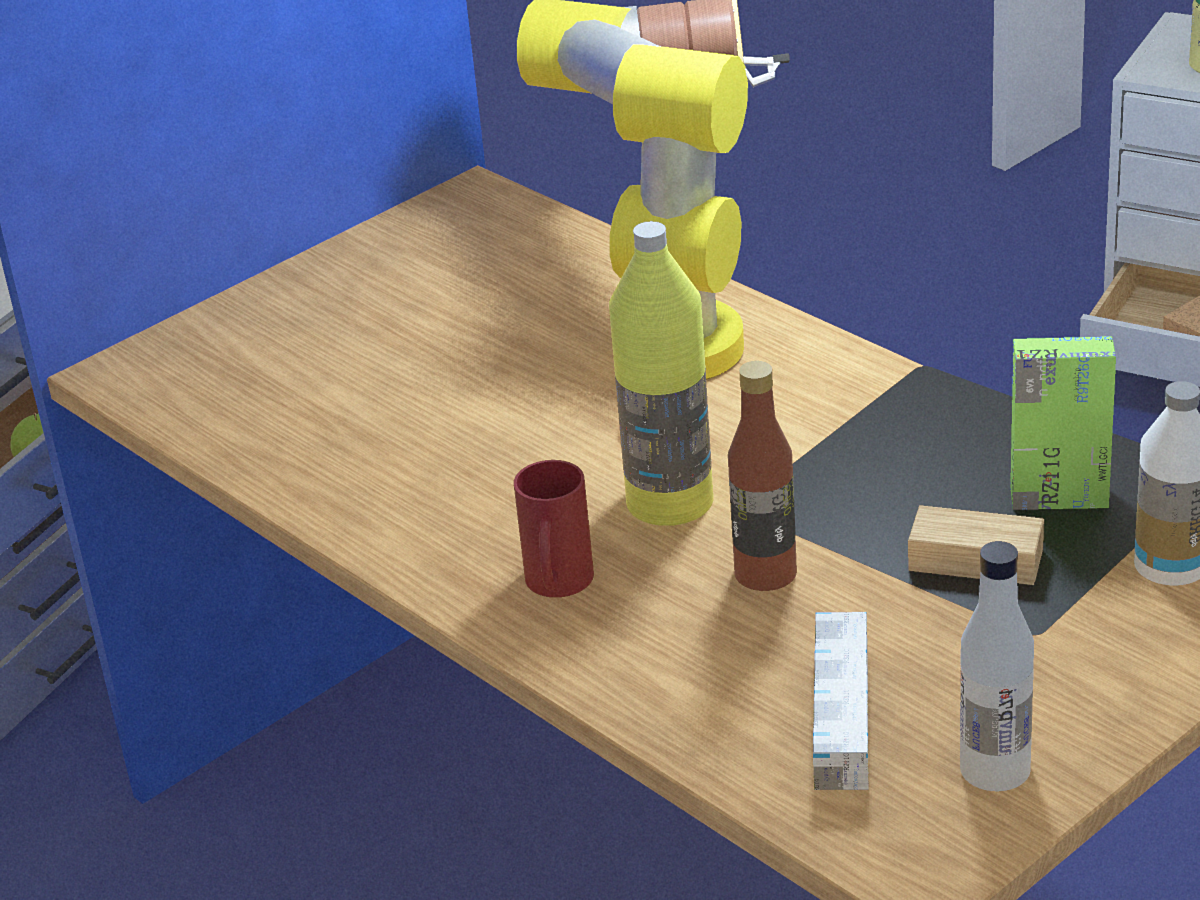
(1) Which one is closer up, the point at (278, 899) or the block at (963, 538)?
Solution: the block at (963, 538)
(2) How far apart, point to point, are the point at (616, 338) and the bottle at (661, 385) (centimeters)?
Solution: 6 centimetres
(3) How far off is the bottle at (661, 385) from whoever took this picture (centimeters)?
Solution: 234 centimetres
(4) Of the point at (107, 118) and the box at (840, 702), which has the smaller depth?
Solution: the box at (840, 702)
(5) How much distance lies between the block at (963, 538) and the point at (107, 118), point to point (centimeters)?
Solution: 105 centimetres
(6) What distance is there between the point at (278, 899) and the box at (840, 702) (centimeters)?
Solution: 106 centimetres
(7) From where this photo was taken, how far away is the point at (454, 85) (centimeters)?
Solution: 302 centimetres
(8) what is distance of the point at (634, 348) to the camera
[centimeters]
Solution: 232 centimetres
